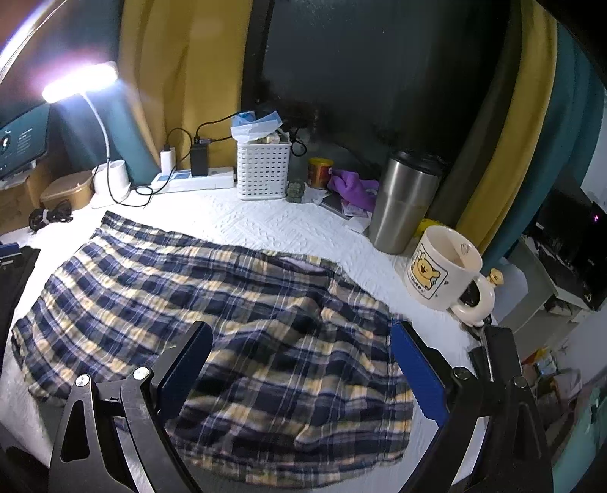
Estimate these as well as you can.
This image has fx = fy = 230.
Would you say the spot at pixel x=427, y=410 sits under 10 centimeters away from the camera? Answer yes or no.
Yes
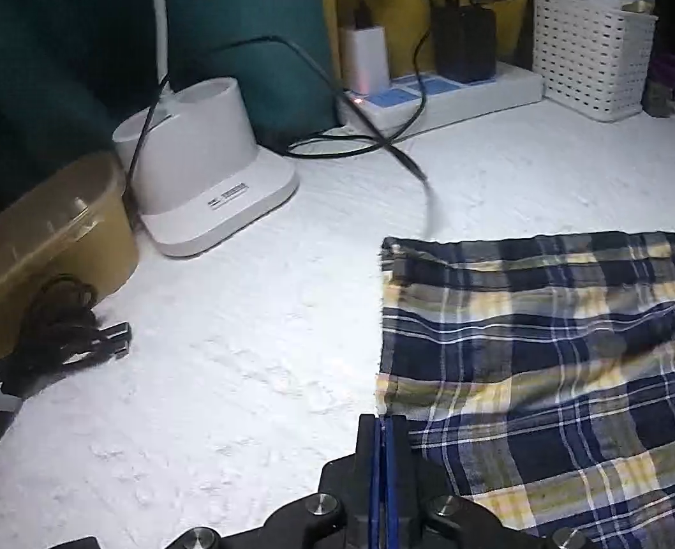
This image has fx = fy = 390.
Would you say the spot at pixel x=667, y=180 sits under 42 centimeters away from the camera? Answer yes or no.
Yes
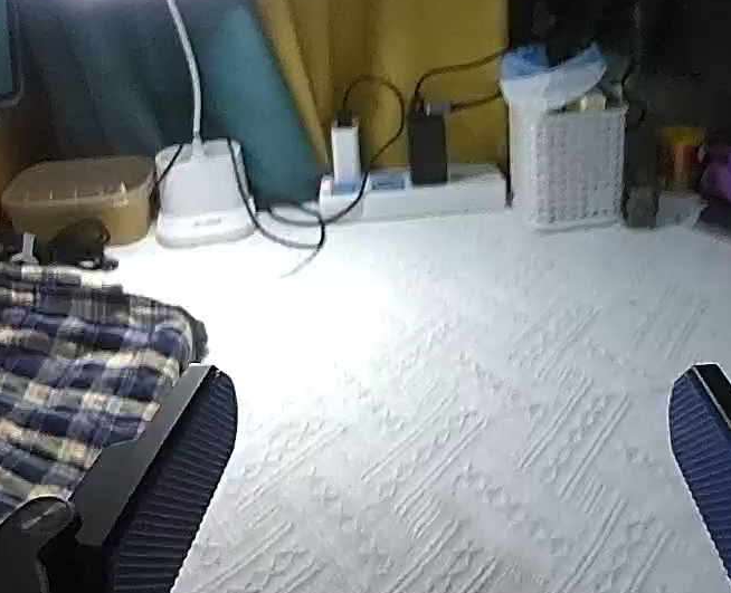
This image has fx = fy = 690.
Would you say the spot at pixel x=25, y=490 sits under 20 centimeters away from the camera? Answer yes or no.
No
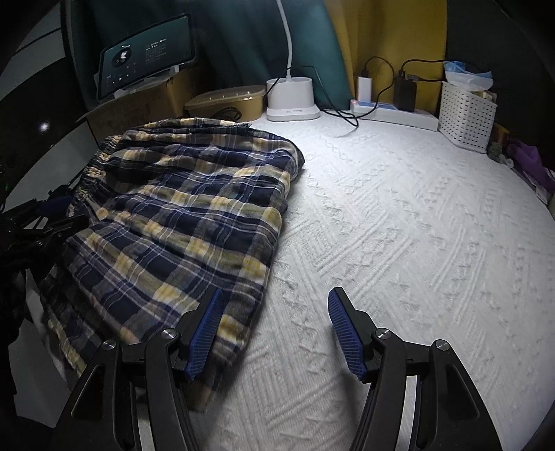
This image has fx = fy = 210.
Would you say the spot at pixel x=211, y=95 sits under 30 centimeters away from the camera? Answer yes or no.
No
